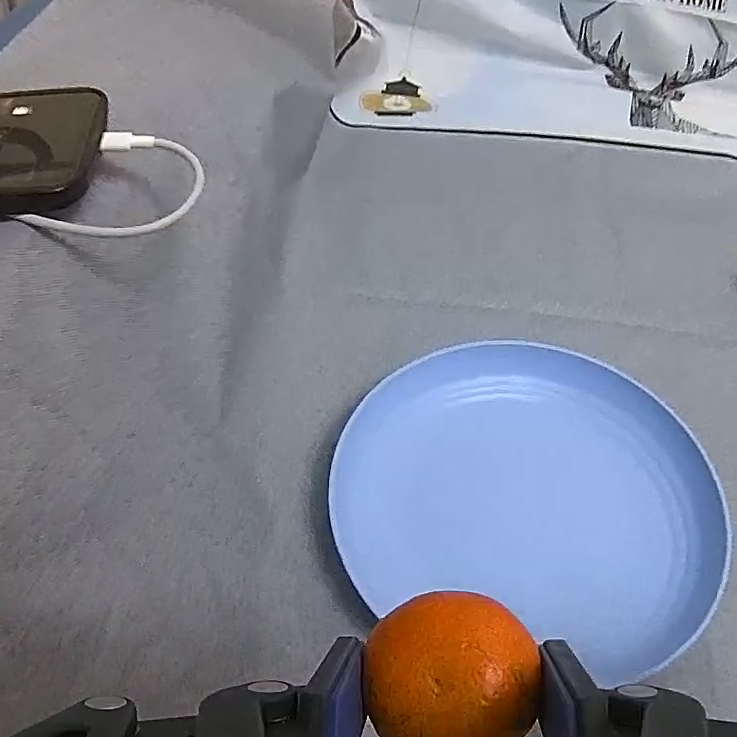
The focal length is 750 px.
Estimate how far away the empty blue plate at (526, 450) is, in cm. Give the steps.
Physical size ~ 20.0 cm
Opposite edges: (338, 441), (730, 562)
Apparent size = sqrt((730 - 338)**2 + (562 - 441)**2) = 410 px
Distance from the camera = focal length * physical size / apparent size = 750 * 20.0 / 410 = 36.6 cm
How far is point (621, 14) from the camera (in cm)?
57.4
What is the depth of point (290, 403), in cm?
38.1
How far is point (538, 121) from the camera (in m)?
0.58
